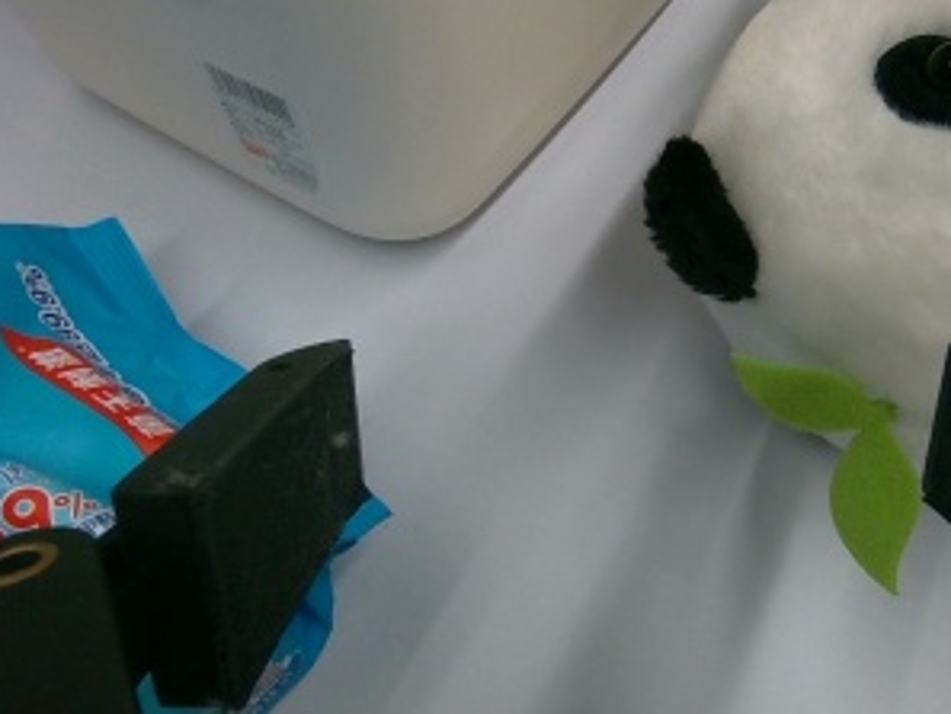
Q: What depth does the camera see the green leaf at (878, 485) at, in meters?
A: 0.140 m
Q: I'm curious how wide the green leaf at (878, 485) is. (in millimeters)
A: 19 mm
